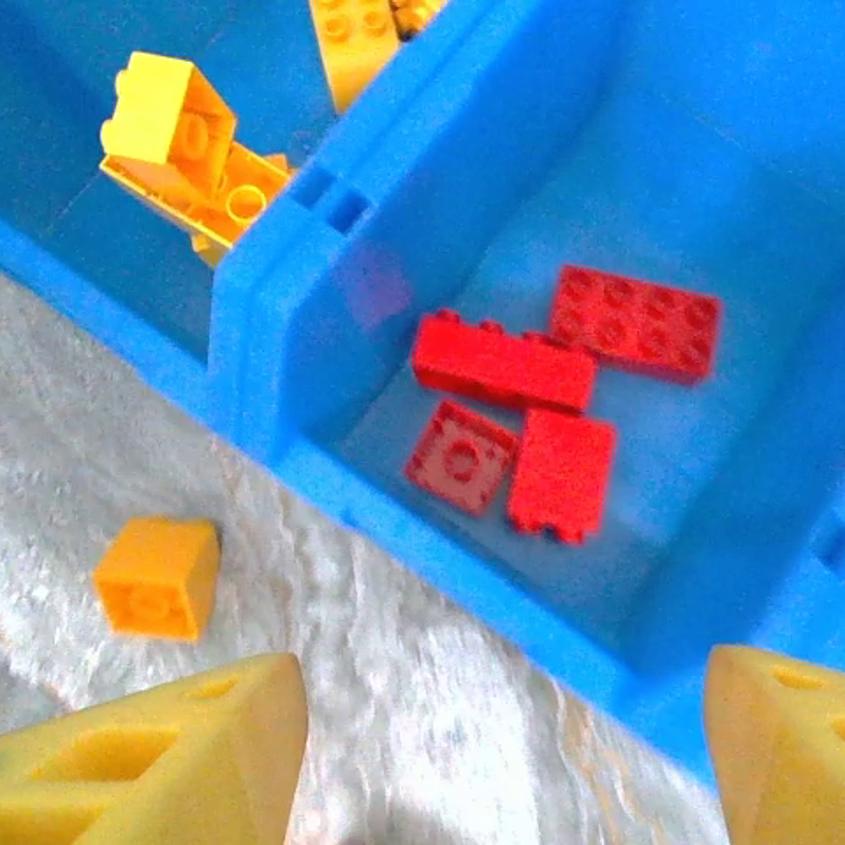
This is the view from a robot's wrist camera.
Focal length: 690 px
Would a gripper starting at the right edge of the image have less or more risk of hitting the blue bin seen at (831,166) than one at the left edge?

more

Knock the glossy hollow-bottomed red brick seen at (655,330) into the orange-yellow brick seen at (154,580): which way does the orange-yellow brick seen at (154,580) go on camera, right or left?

left

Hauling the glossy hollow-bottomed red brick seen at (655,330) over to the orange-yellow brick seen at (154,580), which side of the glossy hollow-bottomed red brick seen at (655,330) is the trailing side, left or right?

right

